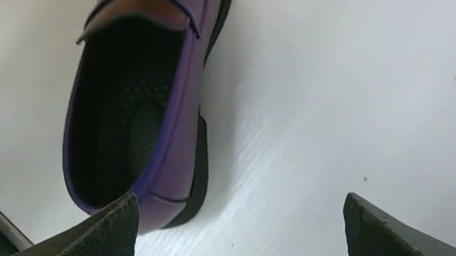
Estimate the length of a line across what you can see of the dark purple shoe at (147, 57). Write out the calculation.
Physical span ≈ 7.9 cm
Opposite edges: (83, 49), (203, 65)
Apparent span = sqrt((203 - 83)^2 + (65 - 49)^2) = 121 px
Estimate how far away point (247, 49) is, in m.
0.33
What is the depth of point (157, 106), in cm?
29.9
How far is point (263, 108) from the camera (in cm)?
31.8
